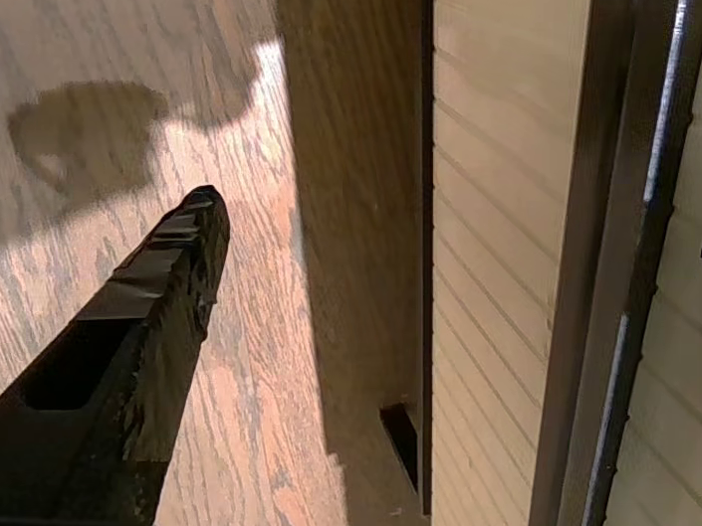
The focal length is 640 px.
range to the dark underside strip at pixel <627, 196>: 14.4 cm
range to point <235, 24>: 35.7 cm
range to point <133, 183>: 38.6 cm
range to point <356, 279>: 46.1 cm
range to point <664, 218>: 14.2 cm
